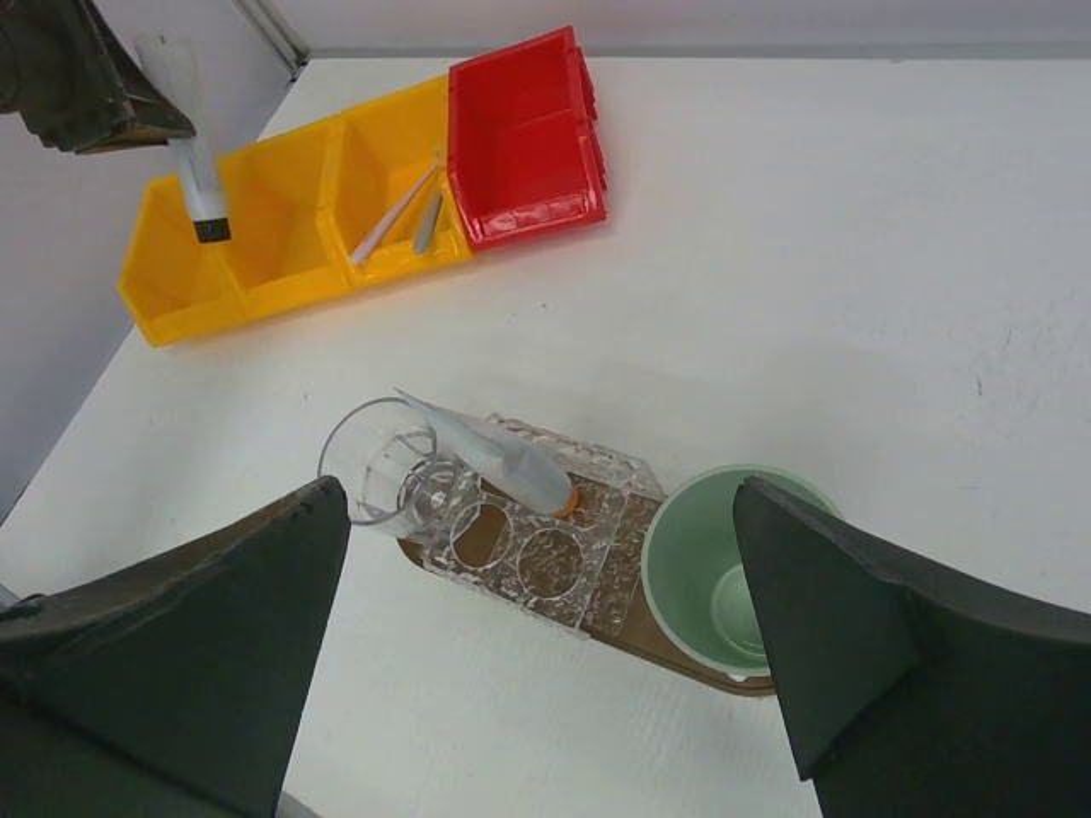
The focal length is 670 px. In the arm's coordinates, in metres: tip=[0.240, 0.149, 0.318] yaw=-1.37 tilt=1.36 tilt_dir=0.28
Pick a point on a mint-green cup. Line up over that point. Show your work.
Mint-green cup: pixel (691, 563)
Where the gripper would land: (665, 611)
Offset right in the picture ≈ 0.005 m
Offset up in the picture ≈ 0.035 m
Picture right, in the arm's axes = (cos(yaw), sin(yaw)) = (cos(-1.37), sin(-1.37)) = (0.199, -0.980)
Picture up, in the arm's axes = (-sin(yaw), cos(yaw)) = (0.980, 0.199)
Move = offset right × picture right + offset up × picture up = 0.005 × (0.199, -0.980) + 0.035 × (0.980, 0.199) = (0.035, 0.002) m
New position = tip + move = (0.240, 0.149) + (0.035, 0.002) = (0.275, 0.151) m
Length of the move = √(0.035² + 0.002²) = 0.035 m
Lined up before moving (within 0.02 m)? 0.035 ≥ 0.02, so no
